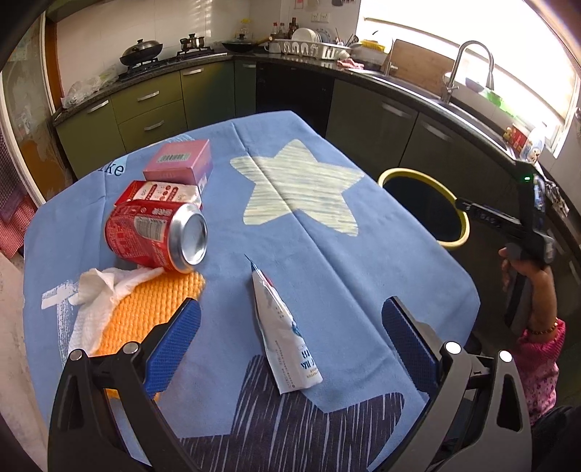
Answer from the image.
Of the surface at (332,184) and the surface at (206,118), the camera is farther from the surface at (206,118).
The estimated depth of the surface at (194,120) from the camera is 130.2 cm.
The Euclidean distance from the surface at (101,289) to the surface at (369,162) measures 99.8 cm.
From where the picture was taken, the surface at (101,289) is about 12.6 cm away.
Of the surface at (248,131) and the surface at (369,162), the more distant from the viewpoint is the surface at (369,162).
